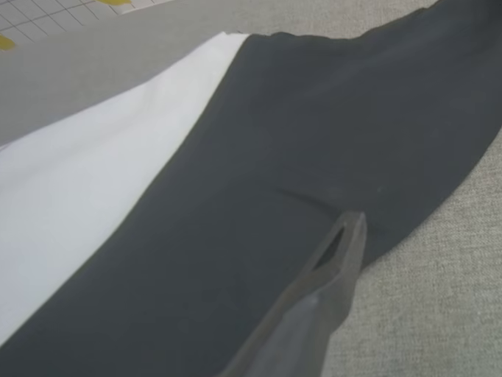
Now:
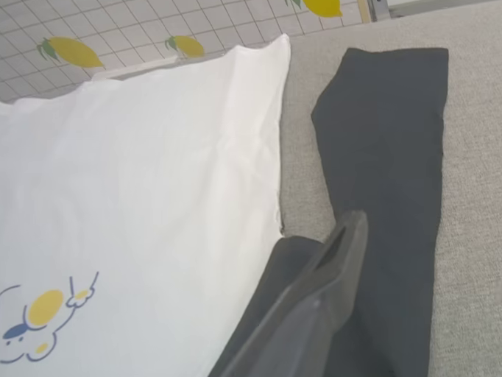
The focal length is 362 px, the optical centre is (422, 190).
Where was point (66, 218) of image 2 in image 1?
[32, 223]
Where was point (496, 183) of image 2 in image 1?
out of view
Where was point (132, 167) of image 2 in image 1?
[120, 148]
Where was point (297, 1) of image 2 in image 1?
out of view
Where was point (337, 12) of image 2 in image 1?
out of view
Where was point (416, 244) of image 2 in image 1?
out of view
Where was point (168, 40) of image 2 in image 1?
out of view
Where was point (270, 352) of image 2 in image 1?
on the gripper
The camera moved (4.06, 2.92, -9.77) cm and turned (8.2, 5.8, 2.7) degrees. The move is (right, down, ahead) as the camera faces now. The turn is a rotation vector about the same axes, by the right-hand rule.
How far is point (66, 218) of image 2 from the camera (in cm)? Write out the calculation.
Match in image 1: (32, 223)
Lens distortion: too large to triangulate
Depth ≈ 24.5 cm
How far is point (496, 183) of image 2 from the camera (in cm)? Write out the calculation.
Match in image 1: out of view, so can't triangulate
Depth ≈ 24.5 cm
